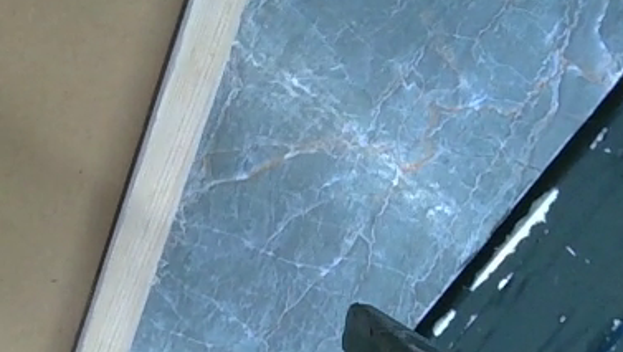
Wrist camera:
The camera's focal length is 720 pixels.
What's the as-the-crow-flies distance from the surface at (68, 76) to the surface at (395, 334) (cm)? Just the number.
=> 14.1
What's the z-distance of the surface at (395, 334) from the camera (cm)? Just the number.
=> 12.5
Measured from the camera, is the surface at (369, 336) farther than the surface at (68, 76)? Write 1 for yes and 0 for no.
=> 0
